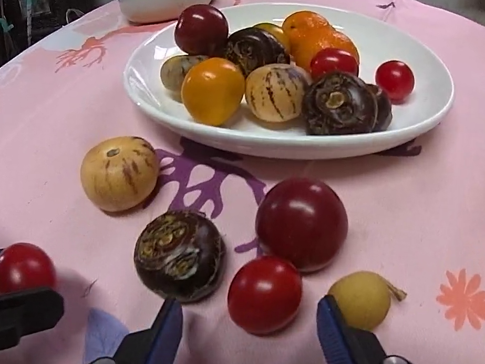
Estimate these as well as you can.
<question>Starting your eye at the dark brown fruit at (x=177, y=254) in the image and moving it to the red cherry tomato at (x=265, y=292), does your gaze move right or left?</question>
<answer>right</answer>
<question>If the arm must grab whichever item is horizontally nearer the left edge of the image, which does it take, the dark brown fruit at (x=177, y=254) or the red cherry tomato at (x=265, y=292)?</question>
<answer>the dark brown fruit</answer>
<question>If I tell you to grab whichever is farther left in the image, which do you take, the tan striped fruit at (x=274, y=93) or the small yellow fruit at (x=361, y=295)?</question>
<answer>the tan striped fruit</answer>
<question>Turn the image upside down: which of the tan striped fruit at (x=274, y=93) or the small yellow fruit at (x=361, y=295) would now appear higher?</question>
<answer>the small yellow fruit</answer>
